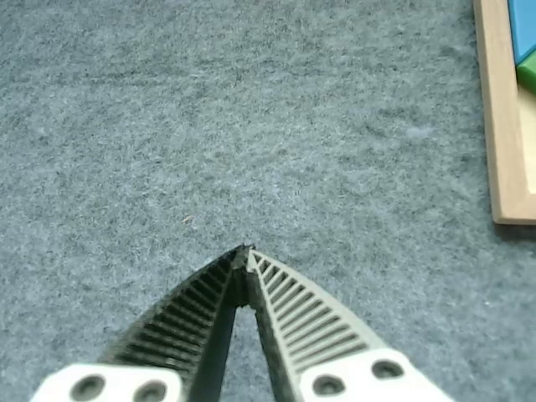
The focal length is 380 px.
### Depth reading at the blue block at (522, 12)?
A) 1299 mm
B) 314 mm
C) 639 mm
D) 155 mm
D

